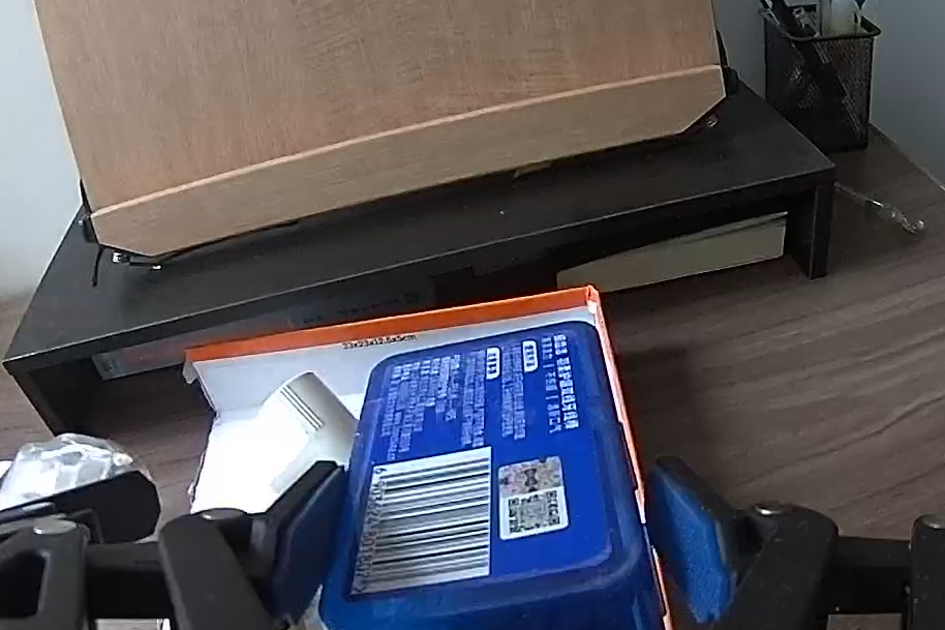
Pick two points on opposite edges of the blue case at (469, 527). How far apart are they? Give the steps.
Actual size: about 4.9 cm
Edges: (334, 554), (634, 496)
Size in the image = sqrt((634 - 334)^2 + (554 - 496)^2) = 306 px
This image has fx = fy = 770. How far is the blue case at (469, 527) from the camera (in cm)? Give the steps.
Depth = focal length * actual size / size in the image = 770 * 4.9 / 306 = 12.3 cm
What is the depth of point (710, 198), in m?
0.396
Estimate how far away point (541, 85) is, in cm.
42.7
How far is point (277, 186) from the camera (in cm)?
41.9
